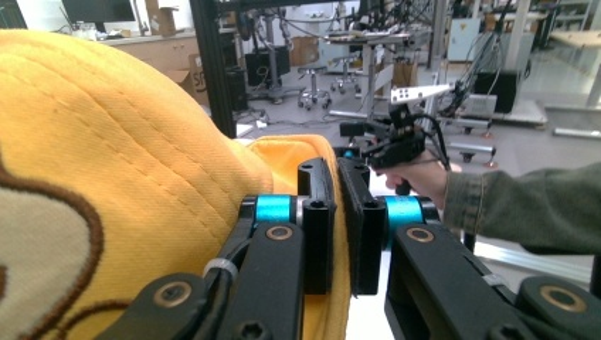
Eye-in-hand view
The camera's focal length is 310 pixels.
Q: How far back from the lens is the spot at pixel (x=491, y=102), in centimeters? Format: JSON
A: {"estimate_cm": 227.6}
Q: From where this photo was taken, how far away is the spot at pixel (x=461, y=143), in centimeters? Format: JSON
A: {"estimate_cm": 206.3}
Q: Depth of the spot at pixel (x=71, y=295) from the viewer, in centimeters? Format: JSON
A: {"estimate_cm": 7.3}
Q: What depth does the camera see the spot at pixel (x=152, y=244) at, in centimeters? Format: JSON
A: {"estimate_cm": 8.1}
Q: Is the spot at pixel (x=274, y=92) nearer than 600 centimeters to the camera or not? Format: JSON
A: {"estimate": true}
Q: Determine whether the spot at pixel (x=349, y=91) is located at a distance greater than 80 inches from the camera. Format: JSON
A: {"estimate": true}
